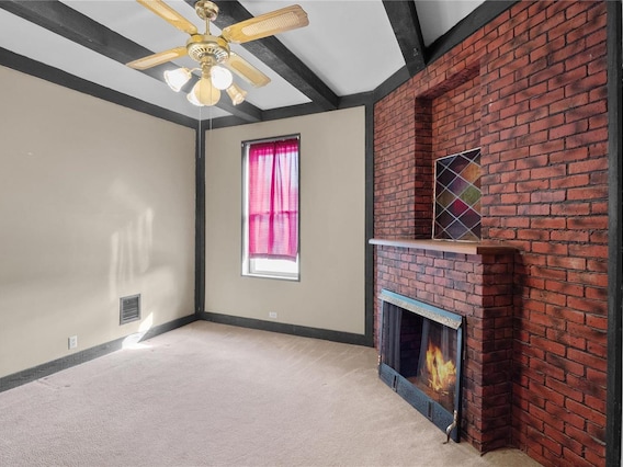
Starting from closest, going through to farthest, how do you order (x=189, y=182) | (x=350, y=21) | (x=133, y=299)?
(x=350, y=21) → (x=133, y=299) → (x=189, y=182)

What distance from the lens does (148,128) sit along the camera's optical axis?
4.09 metres

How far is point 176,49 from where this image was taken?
2043 mm

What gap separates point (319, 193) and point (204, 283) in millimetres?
2163

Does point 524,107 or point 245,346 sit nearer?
point 524,107

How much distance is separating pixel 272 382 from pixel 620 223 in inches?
105

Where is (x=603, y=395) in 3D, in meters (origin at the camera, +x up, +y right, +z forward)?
(-0.80, 1.44, 1.66)

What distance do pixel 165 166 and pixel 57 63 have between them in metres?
1.49

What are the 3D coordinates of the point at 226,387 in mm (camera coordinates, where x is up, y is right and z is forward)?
(-1324, -730, 2902)

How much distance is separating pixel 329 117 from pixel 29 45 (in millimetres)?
2836

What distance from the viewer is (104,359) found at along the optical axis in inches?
138

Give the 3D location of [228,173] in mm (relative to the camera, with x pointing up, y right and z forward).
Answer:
(830, -1149, 4688)

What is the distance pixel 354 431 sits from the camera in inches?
90.3

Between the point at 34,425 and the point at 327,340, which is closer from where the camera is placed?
the point at 34,425

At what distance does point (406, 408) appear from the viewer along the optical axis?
2.56 meters

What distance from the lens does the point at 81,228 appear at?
3.40 metres

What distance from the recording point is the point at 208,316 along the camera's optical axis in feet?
15.8

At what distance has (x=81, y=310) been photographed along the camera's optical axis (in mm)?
3414

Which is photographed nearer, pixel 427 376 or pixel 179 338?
pixel 427 376

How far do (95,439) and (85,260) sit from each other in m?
1.86

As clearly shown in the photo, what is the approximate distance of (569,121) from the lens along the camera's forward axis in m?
1.83

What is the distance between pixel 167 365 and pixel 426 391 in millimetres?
2435

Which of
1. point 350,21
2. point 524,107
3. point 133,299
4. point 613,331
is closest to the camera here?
point 613,331
